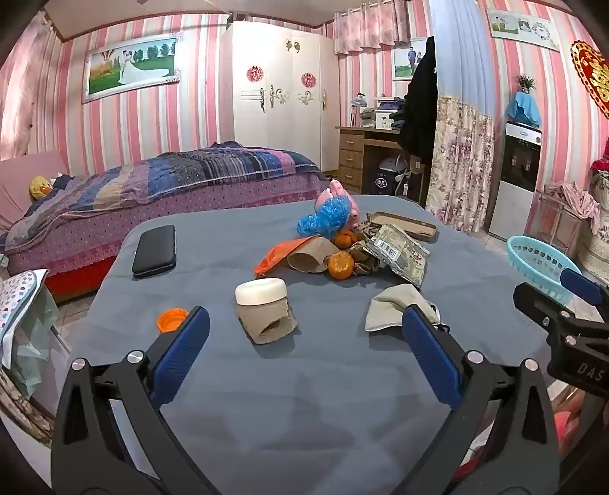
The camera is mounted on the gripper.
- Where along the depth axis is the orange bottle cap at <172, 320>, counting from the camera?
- 23.5 cm
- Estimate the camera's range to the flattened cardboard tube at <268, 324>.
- 21.6 cm
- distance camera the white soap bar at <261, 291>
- 24.8 cm
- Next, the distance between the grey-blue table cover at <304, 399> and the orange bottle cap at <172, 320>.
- 17.5 cm
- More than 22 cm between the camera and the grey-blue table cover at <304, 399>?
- nope
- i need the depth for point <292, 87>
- 246.0 cm
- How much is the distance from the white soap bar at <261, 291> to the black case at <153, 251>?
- 24.3 cm
